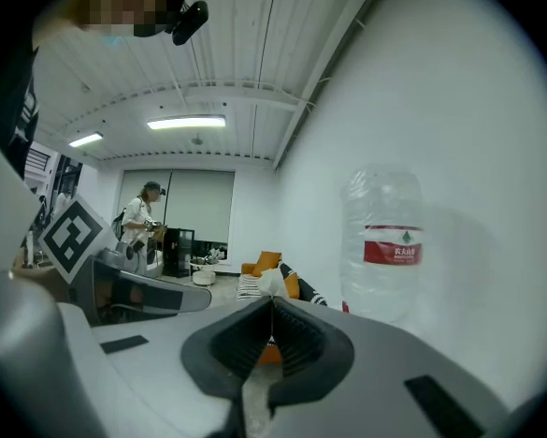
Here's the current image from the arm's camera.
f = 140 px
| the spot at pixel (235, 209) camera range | 10 ft. |
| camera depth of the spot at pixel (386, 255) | 1 ft. |
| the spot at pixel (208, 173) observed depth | 11 ft. |
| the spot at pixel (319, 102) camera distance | 4 ft. |
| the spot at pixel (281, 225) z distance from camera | 8 ft. |
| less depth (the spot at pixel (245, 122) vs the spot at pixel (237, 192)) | The spot at pixel (245, 122). |
